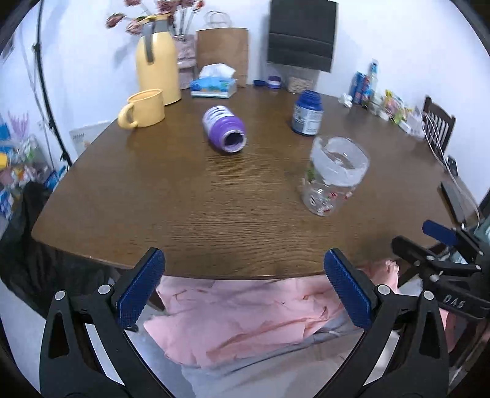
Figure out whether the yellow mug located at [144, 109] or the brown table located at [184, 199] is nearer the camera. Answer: The brown table
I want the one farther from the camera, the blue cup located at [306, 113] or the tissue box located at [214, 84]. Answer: The tissue box
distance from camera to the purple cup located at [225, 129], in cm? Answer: 29.4 centimetres
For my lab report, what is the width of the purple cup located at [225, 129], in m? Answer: 0.067 metres
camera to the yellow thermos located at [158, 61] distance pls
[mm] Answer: 399 millimetres
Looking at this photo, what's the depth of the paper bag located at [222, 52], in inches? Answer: 23.1 inches
